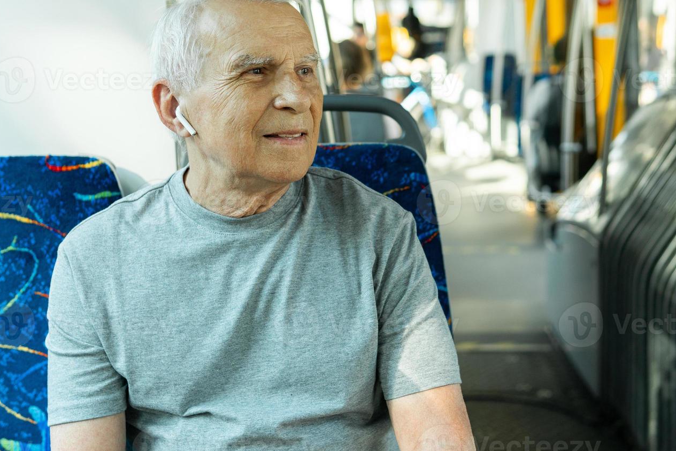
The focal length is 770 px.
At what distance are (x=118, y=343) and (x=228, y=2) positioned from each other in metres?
0.53

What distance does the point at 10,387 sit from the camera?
1430mm

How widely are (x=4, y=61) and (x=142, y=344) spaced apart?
785 mm

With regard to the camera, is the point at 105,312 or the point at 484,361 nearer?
the point at 105,312

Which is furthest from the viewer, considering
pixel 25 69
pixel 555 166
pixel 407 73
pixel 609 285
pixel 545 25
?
pixel 407 73

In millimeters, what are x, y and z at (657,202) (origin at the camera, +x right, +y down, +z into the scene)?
(1059, -76, 2574)

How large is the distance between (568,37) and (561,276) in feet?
12.4

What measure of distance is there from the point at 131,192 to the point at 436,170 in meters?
7.52

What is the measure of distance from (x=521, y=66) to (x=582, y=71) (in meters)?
2.81

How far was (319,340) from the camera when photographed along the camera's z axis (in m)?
1.16

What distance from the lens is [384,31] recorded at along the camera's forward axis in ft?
40.6

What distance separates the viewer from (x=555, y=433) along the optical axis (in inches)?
105

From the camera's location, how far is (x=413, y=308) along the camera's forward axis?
1.18 meters

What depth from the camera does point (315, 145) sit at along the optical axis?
120 cm

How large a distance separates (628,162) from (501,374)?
977mm

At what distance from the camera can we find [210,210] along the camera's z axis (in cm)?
123

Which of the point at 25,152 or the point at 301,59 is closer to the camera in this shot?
the point at 301,59

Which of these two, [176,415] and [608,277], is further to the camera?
[608,277]

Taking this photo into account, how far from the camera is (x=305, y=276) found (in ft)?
3.87

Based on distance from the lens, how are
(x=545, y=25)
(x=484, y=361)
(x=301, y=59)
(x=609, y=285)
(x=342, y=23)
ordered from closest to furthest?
1. (x=301, y=59)
2. (x=609, y=285)
3. (x=484, y=361)
4. (x=545, y=25)
5. (x=342, y=23)

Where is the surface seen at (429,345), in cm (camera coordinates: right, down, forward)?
(14, 18, 116)

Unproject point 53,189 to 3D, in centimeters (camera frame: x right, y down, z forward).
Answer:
(-53, -7, 145)

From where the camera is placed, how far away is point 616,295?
2632 mm
